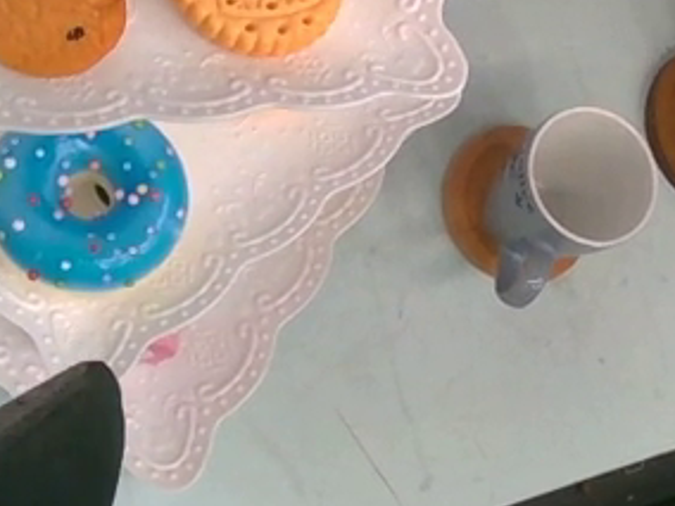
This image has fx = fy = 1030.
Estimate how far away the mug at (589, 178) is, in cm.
50.9
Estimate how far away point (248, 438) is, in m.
0.504
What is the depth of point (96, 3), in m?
0.255
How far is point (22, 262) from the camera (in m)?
0.333
